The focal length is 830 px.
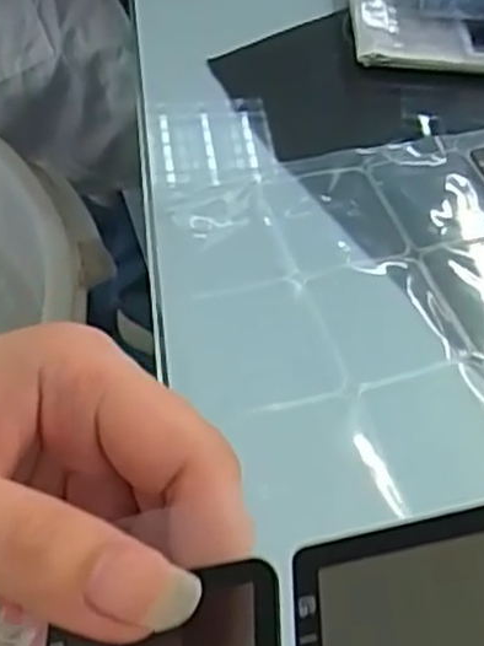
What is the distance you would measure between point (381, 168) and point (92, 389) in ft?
0.823

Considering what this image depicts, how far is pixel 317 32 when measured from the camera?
1.553ft

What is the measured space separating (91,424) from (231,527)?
0.039 metres

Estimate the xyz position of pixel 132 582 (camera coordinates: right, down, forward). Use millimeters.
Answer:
(-20, 47, 150)

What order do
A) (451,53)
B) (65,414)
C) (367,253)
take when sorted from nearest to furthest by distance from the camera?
1. (65,414)
2. (367,253)
3. (451,53)

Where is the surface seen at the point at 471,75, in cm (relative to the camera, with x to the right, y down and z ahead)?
(12.1, -13.0, 43.7)

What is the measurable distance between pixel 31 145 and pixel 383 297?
616 mm

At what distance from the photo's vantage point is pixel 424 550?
5.43 inches

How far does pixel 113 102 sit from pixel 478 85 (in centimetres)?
48.5

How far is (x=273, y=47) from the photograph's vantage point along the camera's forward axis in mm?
466

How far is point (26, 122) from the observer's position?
2.805 feet

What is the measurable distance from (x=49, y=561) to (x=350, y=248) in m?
0.228

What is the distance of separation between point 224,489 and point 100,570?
0.028 meters

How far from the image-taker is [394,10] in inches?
18.17

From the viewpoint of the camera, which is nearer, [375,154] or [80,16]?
[375,154]

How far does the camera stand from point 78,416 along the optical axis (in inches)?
6.95

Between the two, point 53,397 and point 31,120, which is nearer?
point 53,397

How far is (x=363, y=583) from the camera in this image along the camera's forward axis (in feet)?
0.460

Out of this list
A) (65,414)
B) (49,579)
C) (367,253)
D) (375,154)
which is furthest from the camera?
(375,154)

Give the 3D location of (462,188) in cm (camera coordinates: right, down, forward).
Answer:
(10.0, -6.1, 37.5)

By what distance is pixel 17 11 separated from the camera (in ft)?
2.627

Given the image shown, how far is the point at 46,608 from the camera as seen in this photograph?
15.3 centimetres
